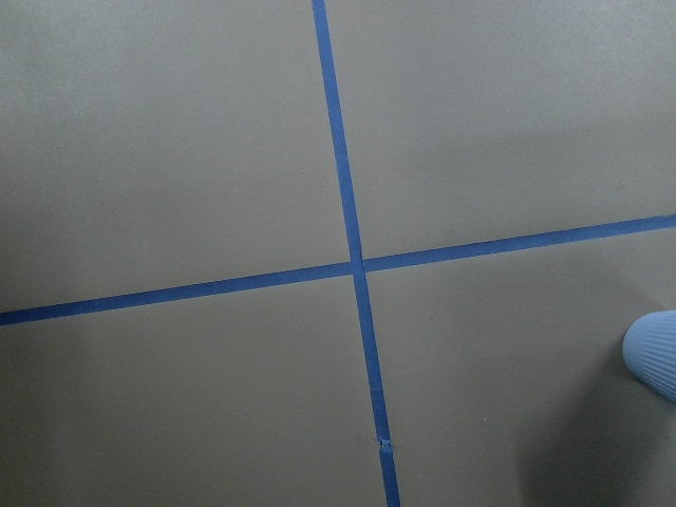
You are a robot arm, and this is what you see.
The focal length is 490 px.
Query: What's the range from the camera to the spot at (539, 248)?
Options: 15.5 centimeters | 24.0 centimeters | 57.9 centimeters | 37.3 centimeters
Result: 37.3 centimeters
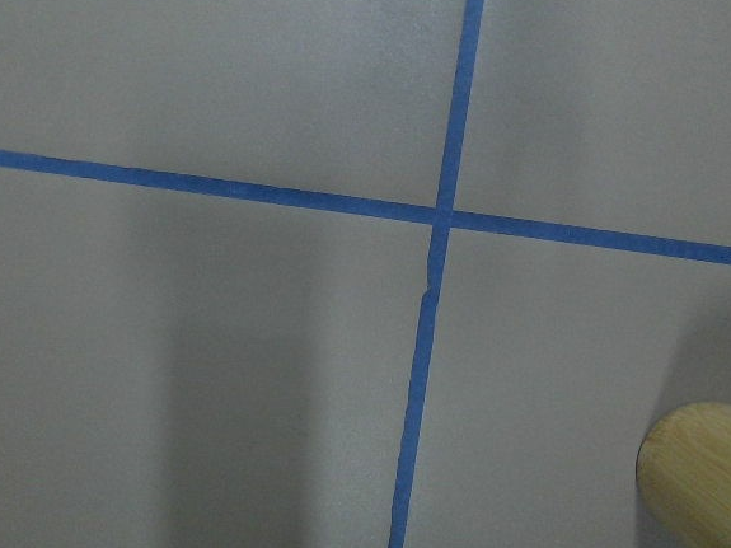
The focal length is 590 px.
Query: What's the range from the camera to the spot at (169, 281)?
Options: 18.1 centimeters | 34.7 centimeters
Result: 34.7 centimeters
